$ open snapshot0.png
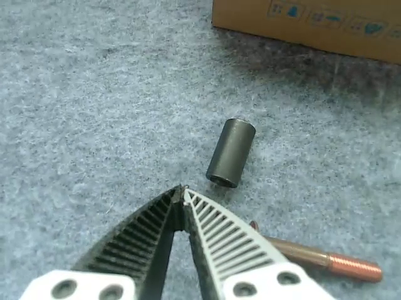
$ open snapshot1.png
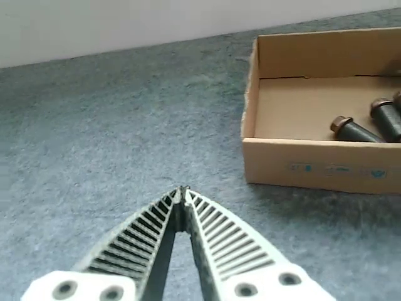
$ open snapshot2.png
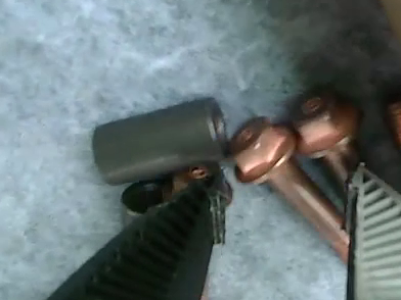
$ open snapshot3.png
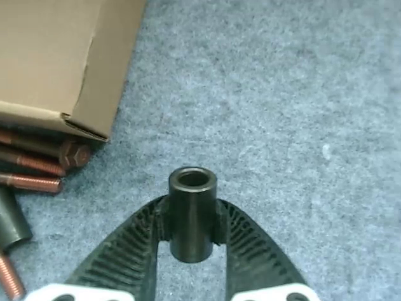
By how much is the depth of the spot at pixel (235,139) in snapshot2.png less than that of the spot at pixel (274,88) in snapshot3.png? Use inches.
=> 1.9 inches
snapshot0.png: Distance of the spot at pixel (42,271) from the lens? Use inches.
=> 5.7 inches
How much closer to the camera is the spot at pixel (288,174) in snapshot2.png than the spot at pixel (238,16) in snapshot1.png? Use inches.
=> 10.8 inches
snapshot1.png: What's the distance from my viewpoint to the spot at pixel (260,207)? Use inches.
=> 8.6 inches
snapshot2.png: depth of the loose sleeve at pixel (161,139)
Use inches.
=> 4.9 inches
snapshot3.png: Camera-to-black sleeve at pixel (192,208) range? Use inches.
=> 4.2 inches
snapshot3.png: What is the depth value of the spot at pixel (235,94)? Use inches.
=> 7.0 inches
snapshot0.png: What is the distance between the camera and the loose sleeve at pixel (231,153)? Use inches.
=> 5.8 inches
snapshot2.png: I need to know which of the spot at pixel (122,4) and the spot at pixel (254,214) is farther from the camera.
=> The spot at pixel (254,214)
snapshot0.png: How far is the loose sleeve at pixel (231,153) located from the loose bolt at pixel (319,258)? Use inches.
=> 2.6 inches
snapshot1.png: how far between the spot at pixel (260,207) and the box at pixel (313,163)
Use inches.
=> 2.0 inches
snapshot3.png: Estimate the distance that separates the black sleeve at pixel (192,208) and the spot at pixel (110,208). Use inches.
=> 3.4 inches
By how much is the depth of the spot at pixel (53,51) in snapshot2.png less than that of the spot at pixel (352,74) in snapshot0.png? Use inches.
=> 1.8 inches
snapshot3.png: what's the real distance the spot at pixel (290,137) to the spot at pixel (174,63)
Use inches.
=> 3.4 inches
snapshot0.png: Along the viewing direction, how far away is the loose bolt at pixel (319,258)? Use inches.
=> 5.4 inches
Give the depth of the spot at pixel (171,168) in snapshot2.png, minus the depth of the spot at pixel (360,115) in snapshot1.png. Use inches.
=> -5.2 inches
